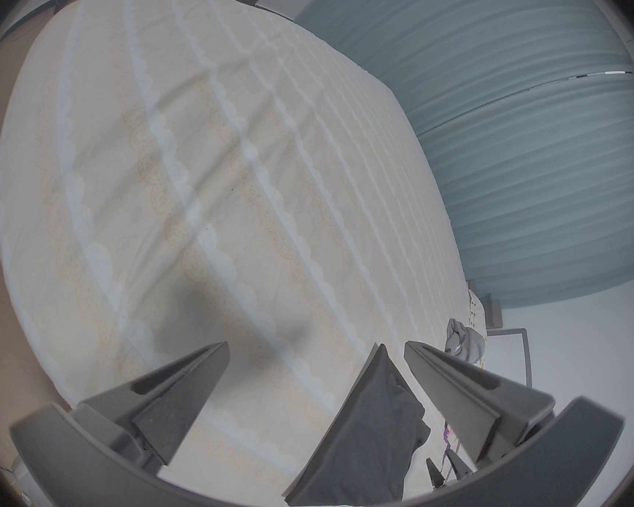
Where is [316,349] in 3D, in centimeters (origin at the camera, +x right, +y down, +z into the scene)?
(-0.1, 9.6, 17.9)

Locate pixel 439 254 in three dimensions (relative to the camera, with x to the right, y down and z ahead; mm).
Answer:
(448, 2, 626)

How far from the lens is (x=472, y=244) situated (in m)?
1.31

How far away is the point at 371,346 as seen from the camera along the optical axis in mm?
239

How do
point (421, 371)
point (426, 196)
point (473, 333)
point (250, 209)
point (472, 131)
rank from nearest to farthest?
point (421, 371), point (250, 209), point (473, 333), point (426, 196), point (472, 131)

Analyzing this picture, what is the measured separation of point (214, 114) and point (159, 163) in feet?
0.26

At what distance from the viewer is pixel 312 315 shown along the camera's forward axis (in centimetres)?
18.5

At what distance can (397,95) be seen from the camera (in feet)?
3.60

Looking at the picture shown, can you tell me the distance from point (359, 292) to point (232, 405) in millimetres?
188

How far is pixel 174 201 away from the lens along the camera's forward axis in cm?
11.7

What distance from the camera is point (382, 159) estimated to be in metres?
0.41

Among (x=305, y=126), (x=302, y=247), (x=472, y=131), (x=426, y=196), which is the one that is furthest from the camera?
(x=472, y=131)

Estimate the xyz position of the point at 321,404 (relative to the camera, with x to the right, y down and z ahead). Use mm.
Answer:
(5, 157, 167)

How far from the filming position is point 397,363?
0.927 feet

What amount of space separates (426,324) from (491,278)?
5.206 feet

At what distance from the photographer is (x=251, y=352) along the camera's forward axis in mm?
136

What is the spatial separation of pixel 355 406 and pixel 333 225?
22.1cm

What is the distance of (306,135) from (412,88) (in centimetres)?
146.3

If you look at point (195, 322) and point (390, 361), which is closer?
point (195, 322)

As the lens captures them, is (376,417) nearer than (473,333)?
Yes

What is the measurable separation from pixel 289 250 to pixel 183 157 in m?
0.12

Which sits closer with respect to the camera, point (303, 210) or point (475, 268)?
point (303, 210)

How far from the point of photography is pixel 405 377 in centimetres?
29.5
